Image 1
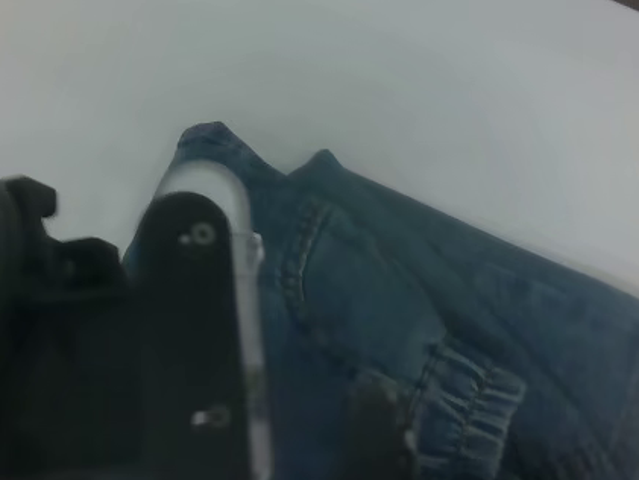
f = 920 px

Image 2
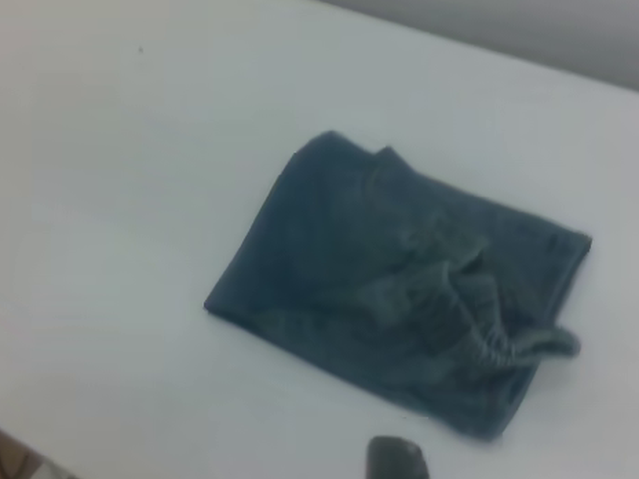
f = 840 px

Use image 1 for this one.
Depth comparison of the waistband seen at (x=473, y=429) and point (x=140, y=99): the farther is point (x=140, y=99).
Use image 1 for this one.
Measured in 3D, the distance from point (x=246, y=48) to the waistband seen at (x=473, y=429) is 243 mm.
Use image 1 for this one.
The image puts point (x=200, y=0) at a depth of 540 mm.
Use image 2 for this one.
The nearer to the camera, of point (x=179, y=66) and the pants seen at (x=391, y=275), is the pants seen at (x=391, y=275).
